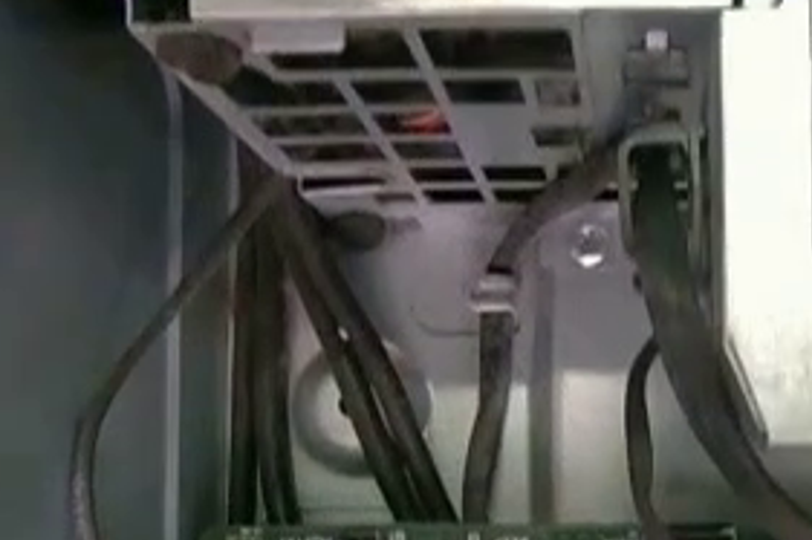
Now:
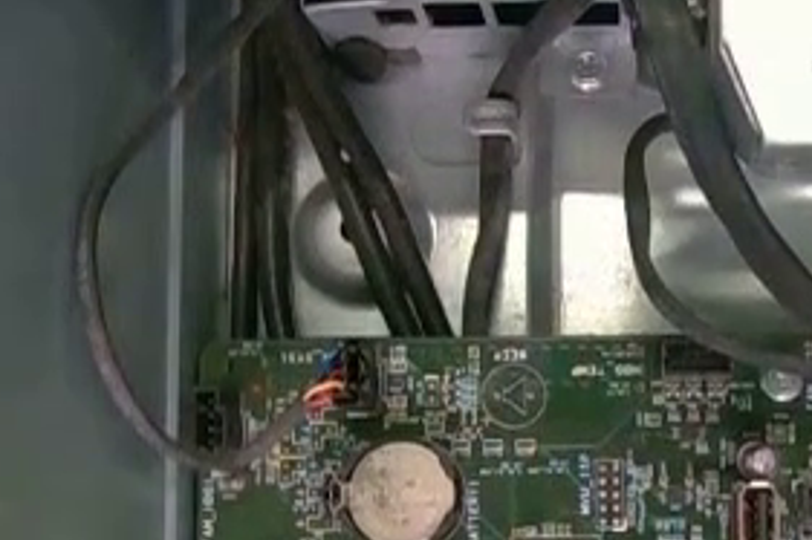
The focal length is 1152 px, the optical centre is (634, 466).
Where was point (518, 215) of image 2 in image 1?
[519, 387]
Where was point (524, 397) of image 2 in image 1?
out of view
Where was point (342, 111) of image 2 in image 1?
[339, 288]
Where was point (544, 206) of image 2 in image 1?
[546, 376]
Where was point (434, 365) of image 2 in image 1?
out of view
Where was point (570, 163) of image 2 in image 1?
[572, 333]
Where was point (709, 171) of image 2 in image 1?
[713, 439]
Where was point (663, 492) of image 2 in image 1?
out of view
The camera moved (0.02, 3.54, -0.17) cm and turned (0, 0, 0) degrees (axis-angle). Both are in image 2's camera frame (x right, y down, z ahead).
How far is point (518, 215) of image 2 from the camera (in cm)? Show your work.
Same point in image 1: (519, 387)
Lens distortion: small
With the camera's turn undone = (519, 387) rotated by (0, 0, 0) degrees = (519, 387)
Shift in y = 387 - 215 = 172 px
Pixels from centre = 387 - 466 = -79 px
Depth = (focal length * move down - pixels from centre * move ahead) / shift = (1152 * 3.54 - (-79) * (-0.17)) / 172 = (4078.08 - 13.43) / 172 = 4064.65 / 172 = 23.6 cm
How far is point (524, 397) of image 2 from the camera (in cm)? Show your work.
Same point in image 1: out of view, so can't triangulate
Estimated depth ≈ 21.7 cm
